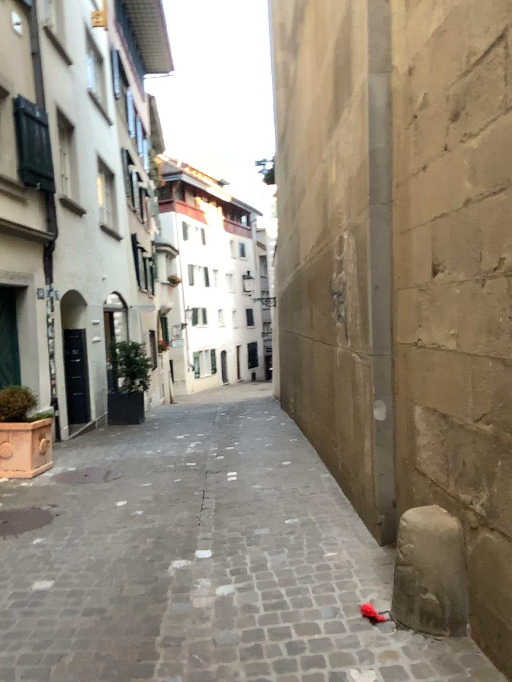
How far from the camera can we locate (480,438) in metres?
2.26

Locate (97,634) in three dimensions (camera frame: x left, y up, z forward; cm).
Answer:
(70, -130, 255)

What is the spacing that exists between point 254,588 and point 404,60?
287 cm

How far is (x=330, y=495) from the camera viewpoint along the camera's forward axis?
14.8ft

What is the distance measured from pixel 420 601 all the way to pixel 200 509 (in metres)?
2.23

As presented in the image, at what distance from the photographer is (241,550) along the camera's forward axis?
3487 mm

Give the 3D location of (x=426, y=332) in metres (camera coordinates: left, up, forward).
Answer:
(-0.83, 0.04, 2.80)

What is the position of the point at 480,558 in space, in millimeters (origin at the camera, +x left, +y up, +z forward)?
(-872, -845, 2236)

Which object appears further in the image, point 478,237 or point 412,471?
point 412,471

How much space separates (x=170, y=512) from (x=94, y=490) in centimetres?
102

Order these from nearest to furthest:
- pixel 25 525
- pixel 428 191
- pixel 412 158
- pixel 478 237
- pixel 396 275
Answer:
pixel 478 237
pixel 428 191
pixel 412 158
pixel 396 275
pixel 25 525

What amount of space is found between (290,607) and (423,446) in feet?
3.31

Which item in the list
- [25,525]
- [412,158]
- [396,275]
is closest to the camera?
[412,158]

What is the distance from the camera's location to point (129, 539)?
3750 millimetres

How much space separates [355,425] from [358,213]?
5.00 ft

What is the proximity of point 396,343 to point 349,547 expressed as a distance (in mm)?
1234

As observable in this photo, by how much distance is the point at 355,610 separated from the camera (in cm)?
263

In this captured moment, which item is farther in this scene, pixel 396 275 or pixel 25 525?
pixel 25 525

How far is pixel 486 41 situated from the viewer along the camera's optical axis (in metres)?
2.14

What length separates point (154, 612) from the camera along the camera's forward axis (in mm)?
2739

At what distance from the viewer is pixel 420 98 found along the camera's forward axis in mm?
2790

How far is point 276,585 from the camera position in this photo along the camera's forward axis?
2.96 metres
